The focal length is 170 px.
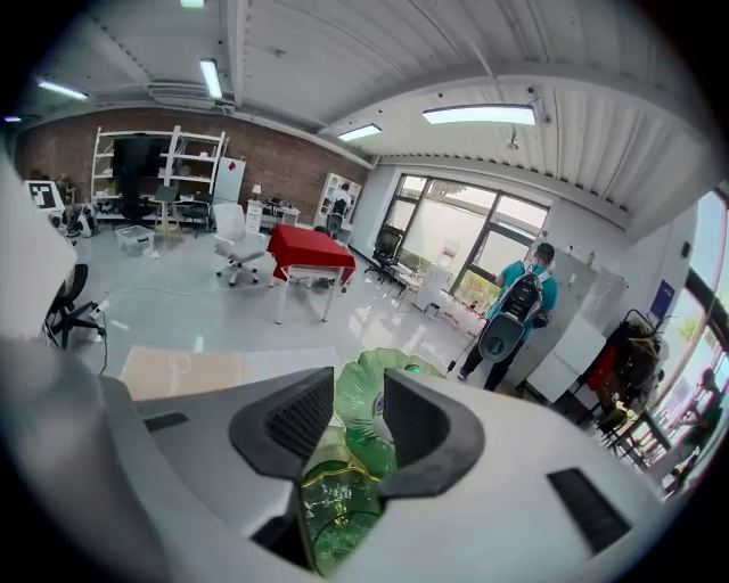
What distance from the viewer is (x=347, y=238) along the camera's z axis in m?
5.071

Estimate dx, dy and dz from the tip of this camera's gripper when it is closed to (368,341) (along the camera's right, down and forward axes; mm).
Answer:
(90, 544, 1739)

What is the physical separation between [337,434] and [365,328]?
1761 mm

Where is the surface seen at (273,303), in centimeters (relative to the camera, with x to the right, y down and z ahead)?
(-97.2, 18.5, 180.4)

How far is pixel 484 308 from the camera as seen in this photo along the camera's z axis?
263.1 cm

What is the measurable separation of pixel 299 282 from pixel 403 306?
1.764 metres

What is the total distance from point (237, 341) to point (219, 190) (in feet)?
10.978

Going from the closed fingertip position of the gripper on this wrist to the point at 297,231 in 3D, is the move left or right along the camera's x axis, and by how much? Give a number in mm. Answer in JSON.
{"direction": "left", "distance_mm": 649}

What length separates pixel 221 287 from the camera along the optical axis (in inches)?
65.05

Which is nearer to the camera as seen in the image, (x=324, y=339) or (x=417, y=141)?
(x=324, y=339)

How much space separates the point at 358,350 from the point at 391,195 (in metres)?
4.170

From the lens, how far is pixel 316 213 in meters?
4.543

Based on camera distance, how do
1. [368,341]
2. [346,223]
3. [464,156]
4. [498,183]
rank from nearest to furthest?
[368,341]
[498,183]
[464,156]
[346,223]

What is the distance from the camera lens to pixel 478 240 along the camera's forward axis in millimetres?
2713

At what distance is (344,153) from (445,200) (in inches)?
112.14

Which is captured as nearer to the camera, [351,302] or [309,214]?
[351,302]

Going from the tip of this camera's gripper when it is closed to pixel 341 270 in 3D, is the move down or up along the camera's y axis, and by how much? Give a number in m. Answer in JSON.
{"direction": "up", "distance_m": 0.210}

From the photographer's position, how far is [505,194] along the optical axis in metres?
2.290

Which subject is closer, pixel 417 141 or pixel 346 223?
pixel 417 141

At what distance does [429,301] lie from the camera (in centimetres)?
293.1

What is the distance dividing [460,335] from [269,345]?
106.22 inches

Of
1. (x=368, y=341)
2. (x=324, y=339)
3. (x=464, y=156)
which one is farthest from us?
(x=464, y=156)

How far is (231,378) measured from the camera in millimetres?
328

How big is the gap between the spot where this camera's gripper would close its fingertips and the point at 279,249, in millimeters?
1479

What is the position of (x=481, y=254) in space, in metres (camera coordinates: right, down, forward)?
(2.197, -0.593, 2.750)

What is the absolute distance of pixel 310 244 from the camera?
1449 mm

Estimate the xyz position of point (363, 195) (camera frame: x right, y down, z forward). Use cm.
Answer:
(9.1, -278.8, 487.6)
